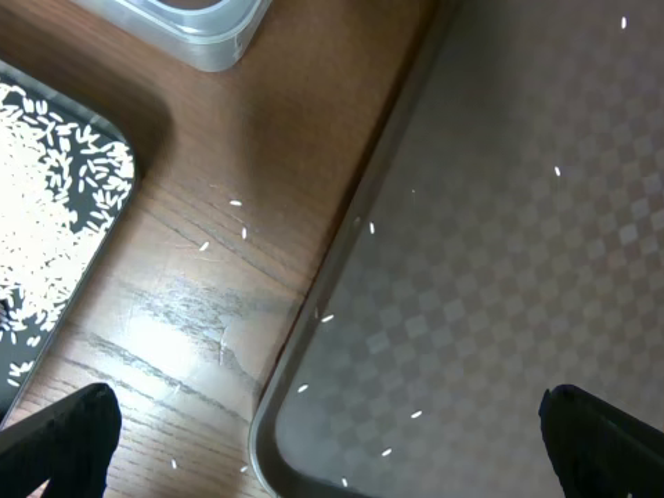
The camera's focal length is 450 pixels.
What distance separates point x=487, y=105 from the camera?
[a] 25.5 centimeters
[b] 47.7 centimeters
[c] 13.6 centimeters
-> [a]
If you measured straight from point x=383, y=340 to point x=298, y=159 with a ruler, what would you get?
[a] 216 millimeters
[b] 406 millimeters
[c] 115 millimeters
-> [c]
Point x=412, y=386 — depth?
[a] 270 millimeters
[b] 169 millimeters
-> [a]
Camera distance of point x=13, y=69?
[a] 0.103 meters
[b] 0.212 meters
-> [b]
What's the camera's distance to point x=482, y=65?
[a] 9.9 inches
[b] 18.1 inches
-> [a]
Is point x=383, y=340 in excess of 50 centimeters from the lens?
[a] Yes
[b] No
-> [b]
